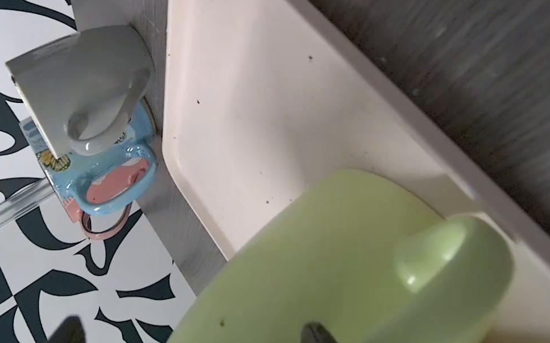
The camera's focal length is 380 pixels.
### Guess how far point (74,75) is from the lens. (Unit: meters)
0.251

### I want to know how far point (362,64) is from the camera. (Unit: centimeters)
13.4

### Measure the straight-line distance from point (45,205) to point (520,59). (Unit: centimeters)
85.0

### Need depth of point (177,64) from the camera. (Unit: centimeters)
24.5

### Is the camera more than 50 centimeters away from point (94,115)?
no

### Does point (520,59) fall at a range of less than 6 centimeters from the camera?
no

